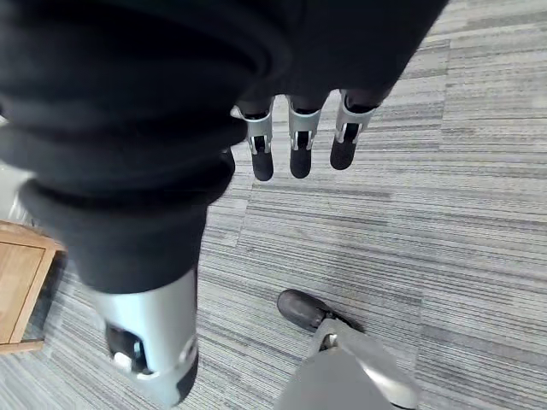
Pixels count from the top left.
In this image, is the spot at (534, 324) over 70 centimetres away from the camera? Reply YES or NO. NO
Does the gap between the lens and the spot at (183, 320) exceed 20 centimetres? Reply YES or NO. NO
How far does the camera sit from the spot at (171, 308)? About 7.6 centimetres
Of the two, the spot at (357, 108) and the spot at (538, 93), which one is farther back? The spot at (538, 93)
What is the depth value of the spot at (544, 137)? About 49.0 centimetres
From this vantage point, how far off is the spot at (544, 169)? About 48.0 centimetres
